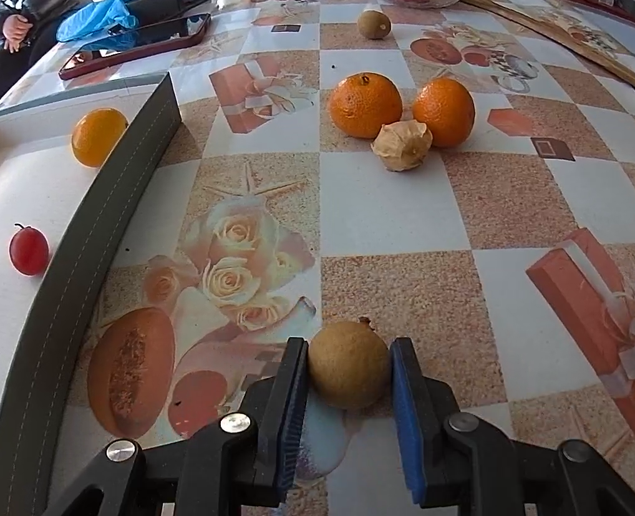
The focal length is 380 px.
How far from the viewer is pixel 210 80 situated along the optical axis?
0.817ft

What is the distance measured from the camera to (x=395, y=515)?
9.7cm

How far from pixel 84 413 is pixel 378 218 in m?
0.147

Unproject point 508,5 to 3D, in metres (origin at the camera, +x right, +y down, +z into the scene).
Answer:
(0.235, -0.321, 0.365)

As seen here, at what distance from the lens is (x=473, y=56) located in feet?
0.855

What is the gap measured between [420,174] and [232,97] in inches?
5.23

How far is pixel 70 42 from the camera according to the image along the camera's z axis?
1.208 ft

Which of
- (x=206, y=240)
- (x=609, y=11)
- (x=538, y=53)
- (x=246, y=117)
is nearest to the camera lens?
(x=206, y=240)

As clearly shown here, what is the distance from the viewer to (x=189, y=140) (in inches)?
8.14

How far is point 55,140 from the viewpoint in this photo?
0.736 ft

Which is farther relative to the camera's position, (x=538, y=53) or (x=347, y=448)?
(x=538, y=53)

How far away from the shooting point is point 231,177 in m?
0.184

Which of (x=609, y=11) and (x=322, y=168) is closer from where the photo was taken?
(x=322, y=168)

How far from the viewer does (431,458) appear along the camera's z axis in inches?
2.76

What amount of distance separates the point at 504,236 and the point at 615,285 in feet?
0.197

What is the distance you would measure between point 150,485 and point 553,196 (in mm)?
204

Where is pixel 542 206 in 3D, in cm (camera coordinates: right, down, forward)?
(11.0, -2.6, 16.5)

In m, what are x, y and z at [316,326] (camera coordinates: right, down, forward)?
(0.000, 0.024, 0.137)

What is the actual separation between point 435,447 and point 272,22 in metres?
0.362

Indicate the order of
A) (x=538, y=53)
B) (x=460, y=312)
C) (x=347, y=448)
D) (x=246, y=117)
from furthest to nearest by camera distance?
1. (x=538, y=53)
2. (x=246, y=117)
3. (x=460, y=312)
4. (x=347, y=448)

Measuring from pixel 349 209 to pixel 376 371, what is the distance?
0.082 metres

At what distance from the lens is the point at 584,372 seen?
4.58 inches

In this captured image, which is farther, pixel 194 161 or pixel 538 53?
pixel 538 53
